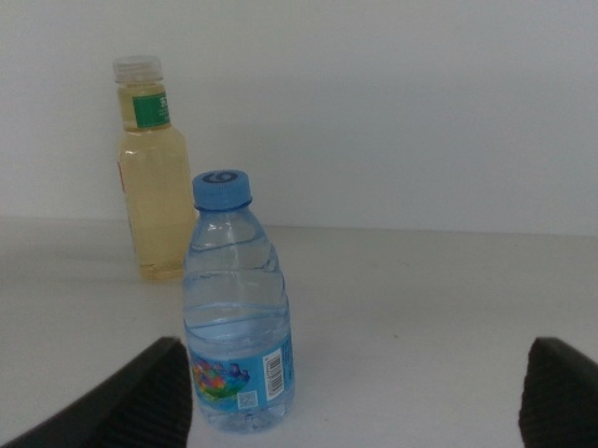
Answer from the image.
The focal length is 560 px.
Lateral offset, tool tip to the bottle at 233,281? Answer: 6.1 centimeters to the left
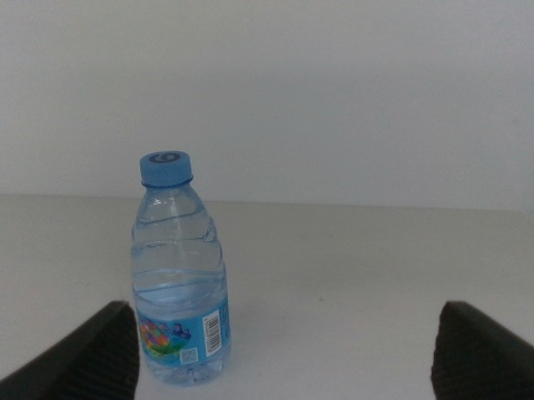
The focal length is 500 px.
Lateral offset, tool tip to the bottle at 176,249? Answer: 6.1 centimeters to the left
